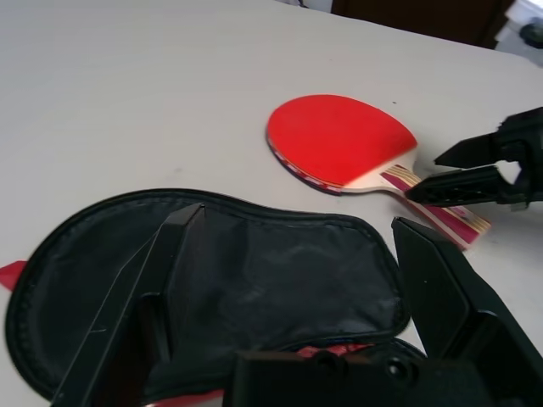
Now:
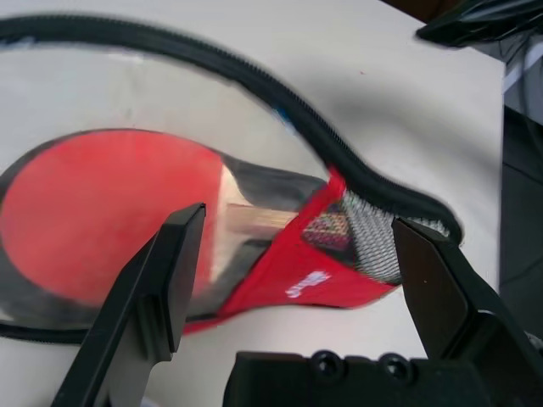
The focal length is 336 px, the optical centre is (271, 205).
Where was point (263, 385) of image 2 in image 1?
on the gripper
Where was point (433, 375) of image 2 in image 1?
on the gripper
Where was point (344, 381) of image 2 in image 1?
on the gripper
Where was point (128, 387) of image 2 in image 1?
on the gripper
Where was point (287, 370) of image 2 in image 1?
on the gripper
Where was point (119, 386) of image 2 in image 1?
on the gripper
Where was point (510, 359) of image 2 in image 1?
on the gripper
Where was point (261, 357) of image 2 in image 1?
on the gripper
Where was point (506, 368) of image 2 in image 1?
on the gripper
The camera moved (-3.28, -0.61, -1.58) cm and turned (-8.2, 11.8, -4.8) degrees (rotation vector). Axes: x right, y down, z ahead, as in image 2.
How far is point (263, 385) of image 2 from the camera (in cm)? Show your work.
Match in image 1: it moves with the camera, so can't triangulate
Depth: about 5.6 cm
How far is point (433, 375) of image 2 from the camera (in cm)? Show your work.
Match in image 1: it moves with the camera, so can't triangulate
Depth: about 5.9 cm
